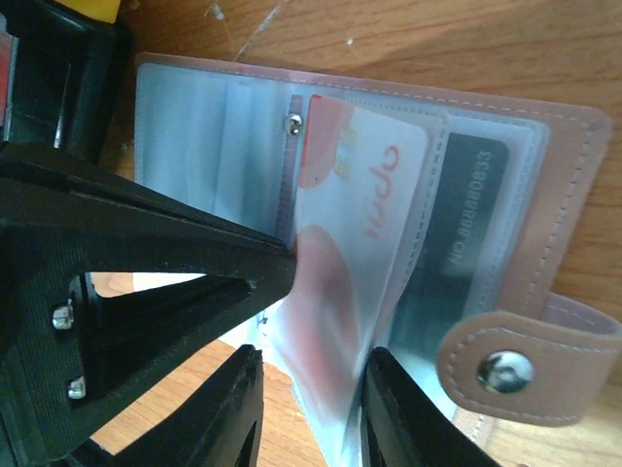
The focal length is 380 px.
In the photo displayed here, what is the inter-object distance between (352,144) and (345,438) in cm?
7.3

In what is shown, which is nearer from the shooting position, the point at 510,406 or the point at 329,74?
the point at 510,406

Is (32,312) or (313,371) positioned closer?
(32,312)

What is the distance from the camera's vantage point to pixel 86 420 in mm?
91

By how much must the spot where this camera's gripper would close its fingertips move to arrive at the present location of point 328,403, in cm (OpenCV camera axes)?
(0.3, 1.1, 0.0)

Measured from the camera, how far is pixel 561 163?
8.4 cm

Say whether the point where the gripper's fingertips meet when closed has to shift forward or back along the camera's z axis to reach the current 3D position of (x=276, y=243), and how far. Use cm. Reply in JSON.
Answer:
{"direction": "forward", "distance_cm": 2.7}

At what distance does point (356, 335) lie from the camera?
9.0 cm

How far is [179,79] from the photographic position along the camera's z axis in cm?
14.4

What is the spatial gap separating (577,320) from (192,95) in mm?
138

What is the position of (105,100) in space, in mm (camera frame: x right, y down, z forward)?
(-81, -51, 148)

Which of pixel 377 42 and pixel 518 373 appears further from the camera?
pixel 377 42

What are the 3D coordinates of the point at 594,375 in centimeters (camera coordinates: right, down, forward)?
(5.5, 2.8, 7.3)

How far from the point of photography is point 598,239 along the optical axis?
0.083 meters

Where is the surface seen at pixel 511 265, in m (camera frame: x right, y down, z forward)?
(0.049, 0.008, 0.093)

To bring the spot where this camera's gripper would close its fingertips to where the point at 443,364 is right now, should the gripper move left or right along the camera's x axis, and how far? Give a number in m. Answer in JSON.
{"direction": "right", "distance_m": 0.024}

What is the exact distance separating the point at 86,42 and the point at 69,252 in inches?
3.37

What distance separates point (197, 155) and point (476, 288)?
0.351 ft

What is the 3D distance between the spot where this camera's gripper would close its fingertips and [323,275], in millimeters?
22

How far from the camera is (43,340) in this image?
0.250 ft

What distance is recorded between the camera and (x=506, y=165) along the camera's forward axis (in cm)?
8.9

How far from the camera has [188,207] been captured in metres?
0.110

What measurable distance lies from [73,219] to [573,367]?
0.331ft

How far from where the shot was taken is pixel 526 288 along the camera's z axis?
0.092 meters

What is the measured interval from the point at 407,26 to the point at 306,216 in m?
0.057
